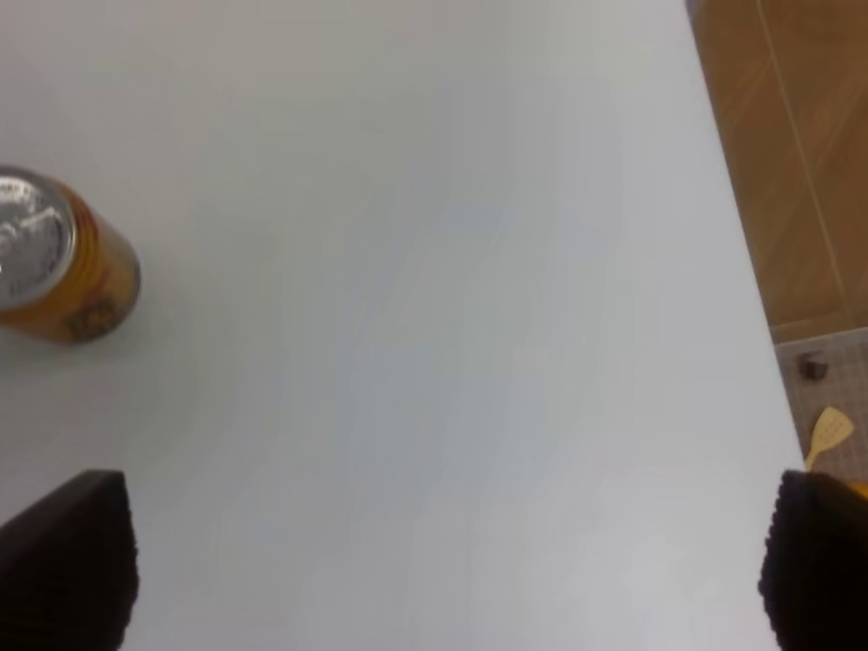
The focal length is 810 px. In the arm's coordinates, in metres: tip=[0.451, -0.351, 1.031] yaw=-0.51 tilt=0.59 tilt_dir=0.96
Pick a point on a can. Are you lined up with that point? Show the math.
Can: pixel (71, 277)
Spot straight below the gripper: (399, 508)
Error right in the picture ≈ -0.135 m
Error up in the picture ≈ 0.094 m
Picture right, in the arm's axes = (cos(yaw), sin(yaw)) = (cos(-0.51), sin(-0.51)) = (0.873, -0.488)
Picture up, in the arm's axes = (-sin(yaw), cos(yaw)) = (0.488, 0.873)
Move = error right * picture right + error up * picture up = -0.135 * (0.873, -0.488) + 0.094 * (0.488, 0.873) = (-0.072, 0.148) m
Goal = tip + move = (0.451, -0.351) + (-0.072, 0.148) = (0.379, -0.203) m
Length of the move = sqrt((-0.072)^2 + 0.148^2) = 0.165 m
Lined up (within 0.02 m)? 0.165 >= 0.02, so no
